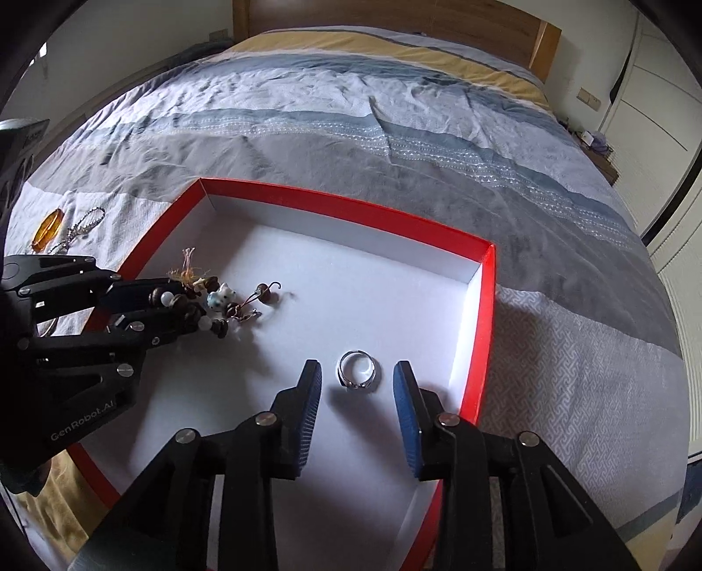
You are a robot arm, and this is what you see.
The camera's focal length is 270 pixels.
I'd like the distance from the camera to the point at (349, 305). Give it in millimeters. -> Maybe 151mm.
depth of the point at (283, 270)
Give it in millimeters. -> Roughly 161mm from the viewpoint.
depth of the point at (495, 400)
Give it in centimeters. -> That's 12.6cm.
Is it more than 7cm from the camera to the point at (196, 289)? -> Yes.
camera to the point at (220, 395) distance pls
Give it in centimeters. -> Roughly 12.3cm from the viewpoint.
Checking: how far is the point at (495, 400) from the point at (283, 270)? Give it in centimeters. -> About 14.5cm, straight-line.
